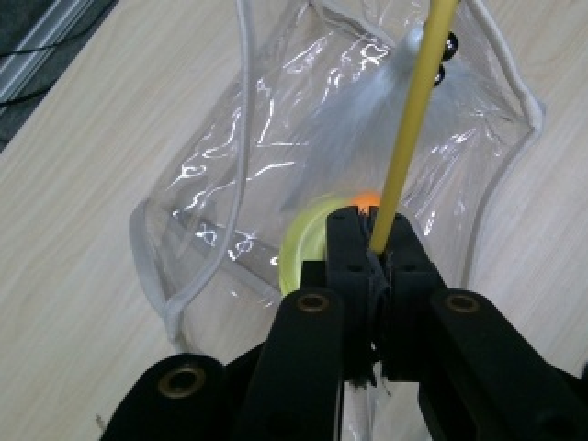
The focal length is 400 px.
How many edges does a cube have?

Twelve

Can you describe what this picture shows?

A black gripper holds a thin yellow stick over a clear plastic bag with pale trim, with a fluffy whitish item and a round yellow-green item also in view.

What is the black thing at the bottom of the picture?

A robotic gripper

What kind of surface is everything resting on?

A light wood-grain surface

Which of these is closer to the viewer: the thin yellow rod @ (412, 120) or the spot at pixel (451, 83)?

thin yellow rod @ (412, 120)

